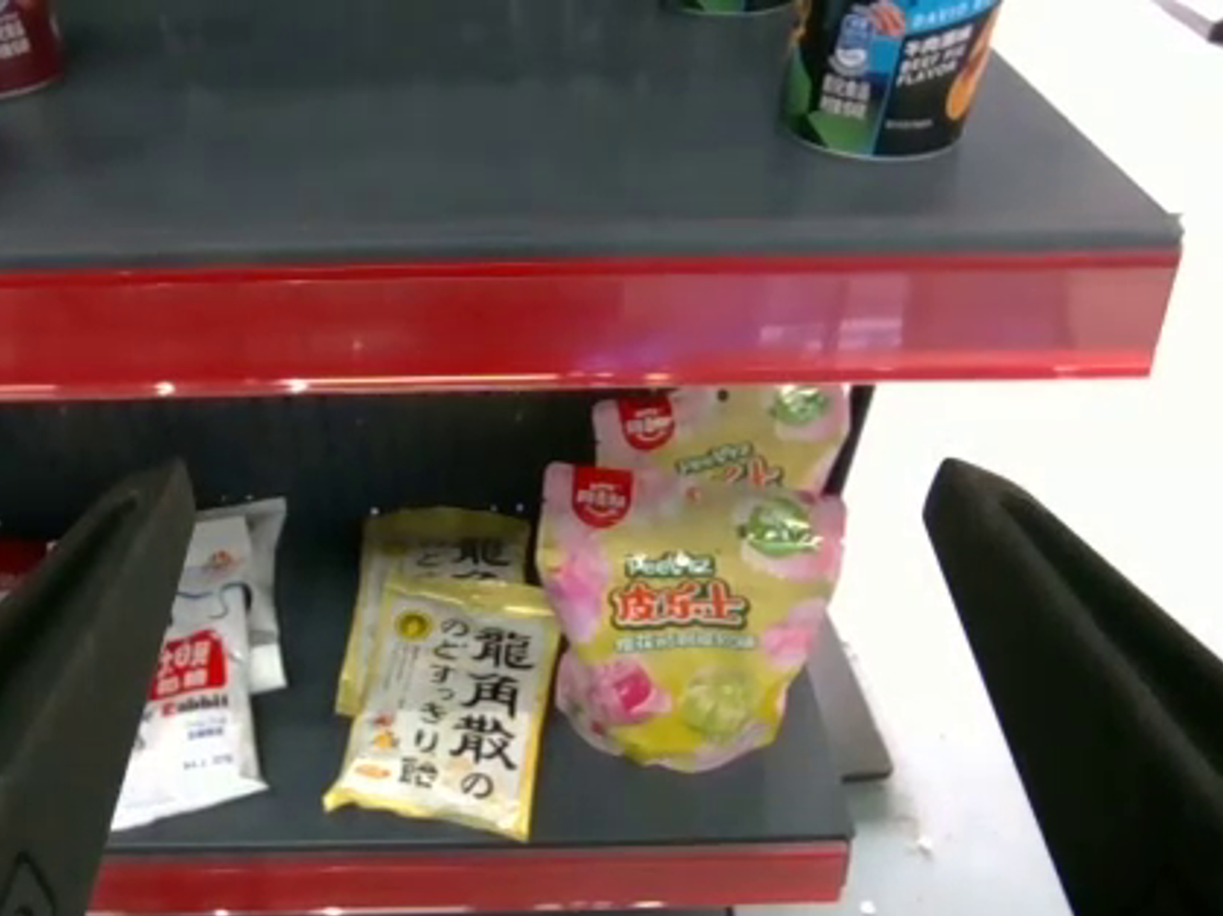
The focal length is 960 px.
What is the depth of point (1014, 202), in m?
0.310
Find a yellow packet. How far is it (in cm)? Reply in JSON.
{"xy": [448, 724], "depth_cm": 64.0}
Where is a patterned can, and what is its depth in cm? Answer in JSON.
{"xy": [888, 56], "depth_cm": 31.0}
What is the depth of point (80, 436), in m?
0.760
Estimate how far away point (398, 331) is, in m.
0.304
